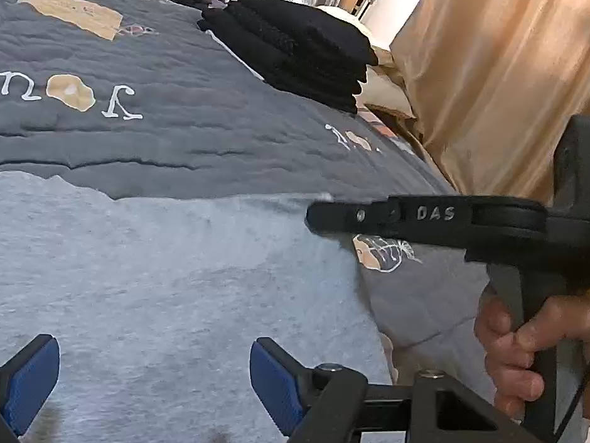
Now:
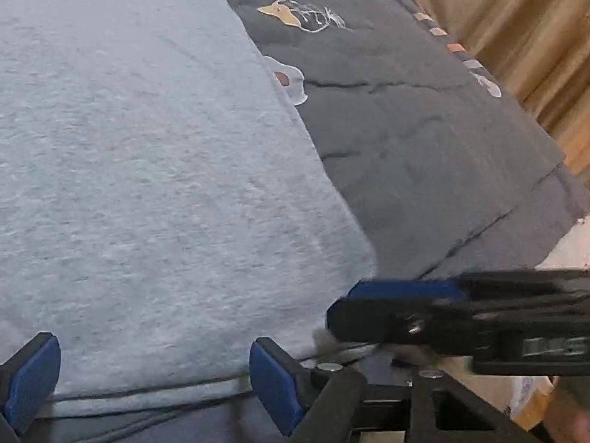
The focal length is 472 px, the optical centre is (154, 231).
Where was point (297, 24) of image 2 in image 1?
[376, 266]
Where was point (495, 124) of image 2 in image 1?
hidden
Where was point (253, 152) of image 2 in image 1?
out of view
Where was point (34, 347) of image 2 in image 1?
on the gripper
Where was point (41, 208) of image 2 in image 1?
out of view
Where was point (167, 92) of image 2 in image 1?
hidden
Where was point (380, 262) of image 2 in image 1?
out of view
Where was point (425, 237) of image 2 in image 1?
out of view
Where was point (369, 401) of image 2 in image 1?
on the gripper
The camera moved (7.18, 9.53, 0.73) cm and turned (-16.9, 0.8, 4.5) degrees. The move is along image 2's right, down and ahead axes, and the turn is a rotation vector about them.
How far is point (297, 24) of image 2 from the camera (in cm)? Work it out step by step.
Same point in image 1: (376, 266)
Lens distortion: too large to triangulate
Depth ~ 41.7 cm
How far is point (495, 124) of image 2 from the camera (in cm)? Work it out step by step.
Same point in image 1: hidden, so can't triangulate
Depth ~ 48.5 cm
